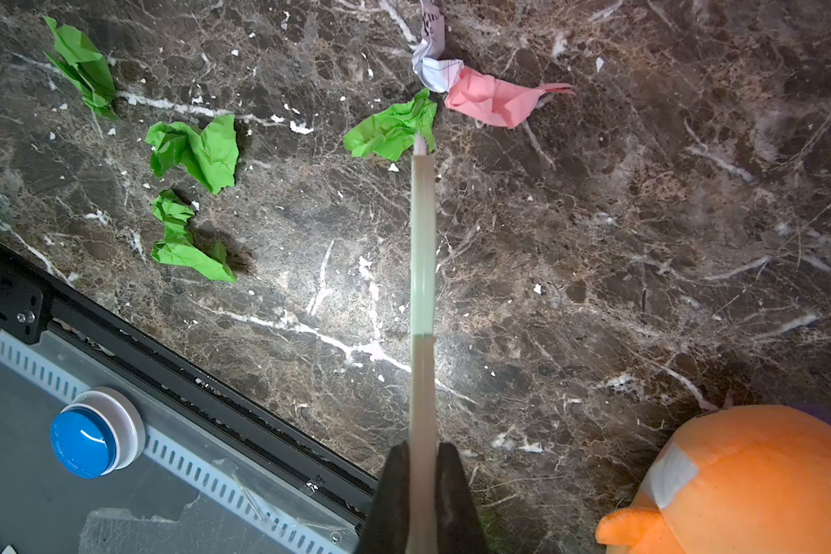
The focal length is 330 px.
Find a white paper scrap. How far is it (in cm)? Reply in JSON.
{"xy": [437, 71], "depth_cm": 23.5}
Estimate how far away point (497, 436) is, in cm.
29.9
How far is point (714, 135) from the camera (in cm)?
23.3
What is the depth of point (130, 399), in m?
0.361
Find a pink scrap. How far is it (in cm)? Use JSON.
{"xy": [497, 102], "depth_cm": 24.2}
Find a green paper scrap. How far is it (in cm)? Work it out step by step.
Location: (384, 135)
Edges: (358, 156), (434, 116)
Span in the image = sqrt((434 - 358)**2 + (156 - 116)**2) = 86 px
True span ~ 6.4 cm
Distance = focal length * true span / span in the image = 330 * 6.4 / 86 = 24.6 cm
